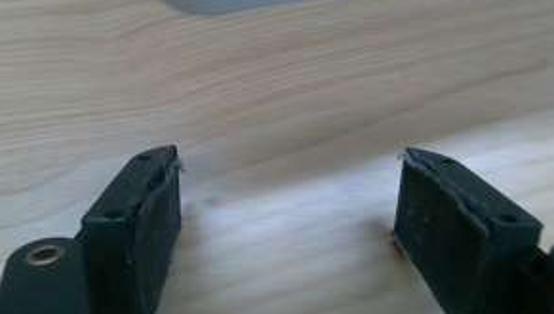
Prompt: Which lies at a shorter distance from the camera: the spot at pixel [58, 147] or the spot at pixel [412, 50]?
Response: spot at pixel [58, 147]

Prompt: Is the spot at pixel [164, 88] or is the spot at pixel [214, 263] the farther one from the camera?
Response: spot at pixel [164, 88]

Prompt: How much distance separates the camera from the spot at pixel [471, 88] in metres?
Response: 0.137

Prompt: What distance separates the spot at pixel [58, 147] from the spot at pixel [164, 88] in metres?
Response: 0.037

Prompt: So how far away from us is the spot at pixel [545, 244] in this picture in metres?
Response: 0.113

